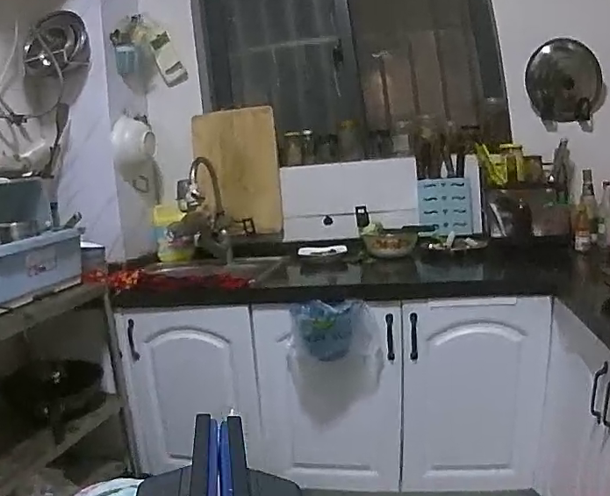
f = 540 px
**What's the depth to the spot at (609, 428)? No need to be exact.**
~0.9 m.

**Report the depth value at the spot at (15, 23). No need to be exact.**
~1.6 m.

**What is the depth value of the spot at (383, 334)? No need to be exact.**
~1.4 m.

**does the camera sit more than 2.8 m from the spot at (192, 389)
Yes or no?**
No.

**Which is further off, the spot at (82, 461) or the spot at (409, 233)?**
The spot at (409, 233).

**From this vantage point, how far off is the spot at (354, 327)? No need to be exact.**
~1.4 m.

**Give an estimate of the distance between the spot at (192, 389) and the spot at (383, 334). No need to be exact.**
~0.6 m.

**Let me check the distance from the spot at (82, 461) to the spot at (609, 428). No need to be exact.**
~1.4 m.

